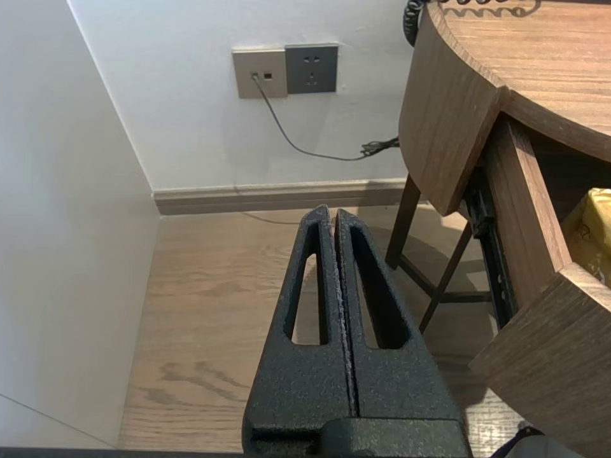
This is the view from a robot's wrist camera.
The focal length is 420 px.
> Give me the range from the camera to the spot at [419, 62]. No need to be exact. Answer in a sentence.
The spot at [419, 62] lies at roughly 38 cm from the camera.
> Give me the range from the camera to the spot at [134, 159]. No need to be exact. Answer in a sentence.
The spot at [134, 159] lies at roughly 78 cm from the camera.
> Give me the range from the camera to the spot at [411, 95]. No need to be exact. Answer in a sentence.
The spot at [411, 95] lies at roughly 41 cm from the camera.
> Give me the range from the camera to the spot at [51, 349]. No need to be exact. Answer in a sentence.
The spot at [51, 349] lies at roughly 50 cm from the camera.
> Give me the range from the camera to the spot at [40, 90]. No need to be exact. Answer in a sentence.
The spot at [40, 90] lies at roughly 49 cm from the camera.
